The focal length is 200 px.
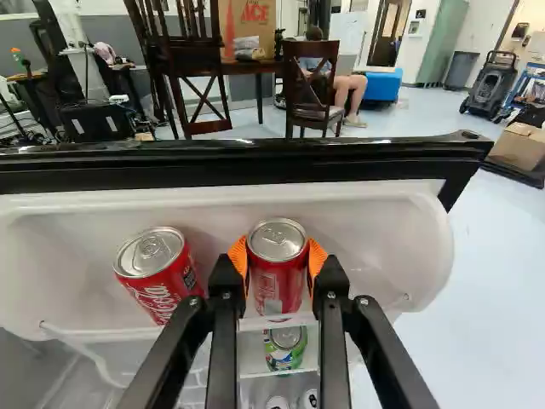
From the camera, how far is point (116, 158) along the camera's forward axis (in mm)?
145

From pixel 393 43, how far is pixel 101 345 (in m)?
8.423

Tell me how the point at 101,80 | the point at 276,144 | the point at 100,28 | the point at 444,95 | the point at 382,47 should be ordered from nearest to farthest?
the point at 276,144 < the point at 101,80 < the point at 100,28 < the point at 444,95 < the point at 382,47

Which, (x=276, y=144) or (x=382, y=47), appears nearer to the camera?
(x=276, y=144)

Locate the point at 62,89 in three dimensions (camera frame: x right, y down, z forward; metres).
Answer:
(-1.913, -1.072, 1.696)

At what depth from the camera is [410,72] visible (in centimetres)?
558.6

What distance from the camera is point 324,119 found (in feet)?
5.122

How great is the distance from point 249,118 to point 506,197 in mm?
2973

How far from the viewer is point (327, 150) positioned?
157mm

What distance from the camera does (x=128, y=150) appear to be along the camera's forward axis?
0.146 meters

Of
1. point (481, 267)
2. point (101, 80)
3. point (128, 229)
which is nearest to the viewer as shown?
point (128, 229)

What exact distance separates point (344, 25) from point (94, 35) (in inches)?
235.97

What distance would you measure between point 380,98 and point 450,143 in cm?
395.1

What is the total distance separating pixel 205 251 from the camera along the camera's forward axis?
20.8 centimetres

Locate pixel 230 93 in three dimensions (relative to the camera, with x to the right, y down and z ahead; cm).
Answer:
(-83.0, -193.7, 328.9)

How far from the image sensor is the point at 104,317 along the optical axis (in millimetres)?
214

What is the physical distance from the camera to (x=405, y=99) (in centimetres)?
433.9

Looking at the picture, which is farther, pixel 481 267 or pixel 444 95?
pixel 444 95

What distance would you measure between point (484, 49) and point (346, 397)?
835.9 cm

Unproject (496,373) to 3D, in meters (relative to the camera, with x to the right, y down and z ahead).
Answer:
(0.762, 0.572, 0.682)

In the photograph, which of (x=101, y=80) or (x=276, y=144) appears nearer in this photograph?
(x=276, y=144)

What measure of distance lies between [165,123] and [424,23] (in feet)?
21.909

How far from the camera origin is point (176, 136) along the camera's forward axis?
7.581 feet
